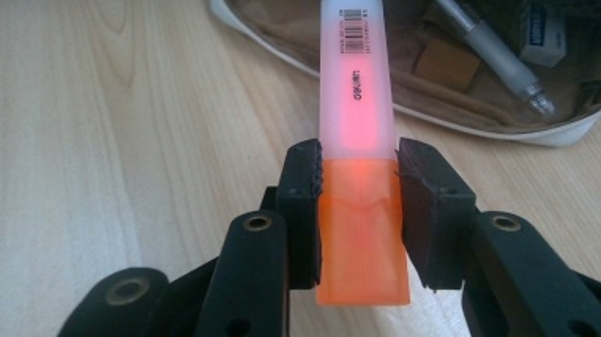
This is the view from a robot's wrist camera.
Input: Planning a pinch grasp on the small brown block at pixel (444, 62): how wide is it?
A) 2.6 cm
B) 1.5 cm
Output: A)
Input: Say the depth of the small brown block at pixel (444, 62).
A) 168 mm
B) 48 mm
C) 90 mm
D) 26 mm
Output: A)
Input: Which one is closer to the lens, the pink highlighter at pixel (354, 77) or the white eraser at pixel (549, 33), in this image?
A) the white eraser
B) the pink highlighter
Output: B)
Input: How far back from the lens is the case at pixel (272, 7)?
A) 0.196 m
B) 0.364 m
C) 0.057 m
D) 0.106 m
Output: A)
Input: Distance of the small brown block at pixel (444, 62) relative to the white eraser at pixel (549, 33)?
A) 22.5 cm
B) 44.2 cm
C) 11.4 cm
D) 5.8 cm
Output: D)
